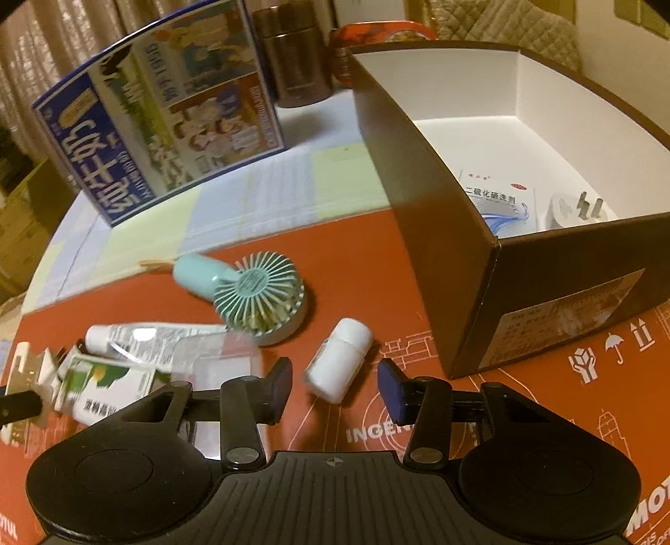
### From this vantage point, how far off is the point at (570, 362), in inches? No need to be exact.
6 inches

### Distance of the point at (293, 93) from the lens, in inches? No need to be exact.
18 inches

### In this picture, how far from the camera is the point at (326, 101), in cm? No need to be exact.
46 centimeters

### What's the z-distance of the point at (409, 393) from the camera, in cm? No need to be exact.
10 centimeters

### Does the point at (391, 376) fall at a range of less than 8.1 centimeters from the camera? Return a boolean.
false

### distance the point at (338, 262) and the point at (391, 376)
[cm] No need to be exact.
15 centimeters

